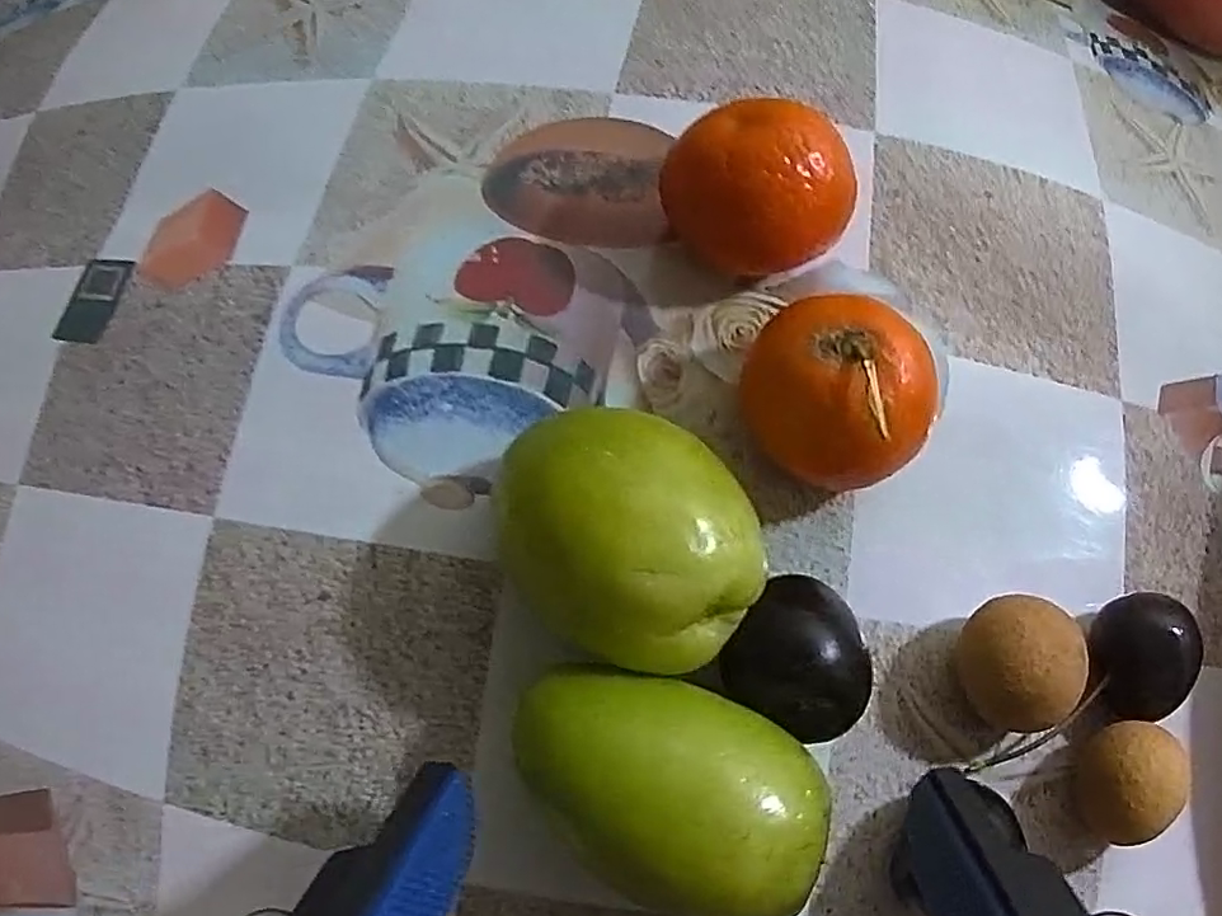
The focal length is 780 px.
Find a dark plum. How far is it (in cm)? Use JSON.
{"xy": [797, 657], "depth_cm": 12.5}
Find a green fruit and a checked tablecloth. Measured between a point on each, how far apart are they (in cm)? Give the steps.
Green fruit: at (670, 792), depth: about 11.0 cm
Checked tablecloth: at (33, 588), depth: about 13.8 cm
Difference across the image: about 15.5 cm
Depth difference = 13.8 - 11.0 = 2.8 cm
Distance = sqrt(difference across the image^2 + depth difference^2) = sqrt(15.5^2 + 2.8^2) = 15.8 cm
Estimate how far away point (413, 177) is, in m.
0.164
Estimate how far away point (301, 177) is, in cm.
16.2
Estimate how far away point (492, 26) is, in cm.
17.4
